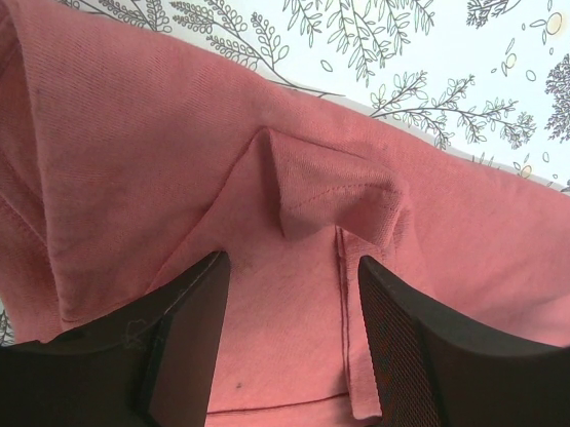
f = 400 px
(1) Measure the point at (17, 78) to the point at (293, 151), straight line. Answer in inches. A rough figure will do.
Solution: 3
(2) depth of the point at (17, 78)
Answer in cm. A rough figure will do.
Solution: 11
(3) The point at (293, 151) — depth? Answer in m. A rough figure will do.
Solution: 0.13
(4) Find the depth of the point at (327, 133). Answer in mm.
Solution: 139
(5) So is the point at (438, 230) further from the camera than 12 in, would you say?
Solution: No
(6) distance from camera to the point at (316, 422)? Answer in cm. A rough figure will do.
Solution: 21
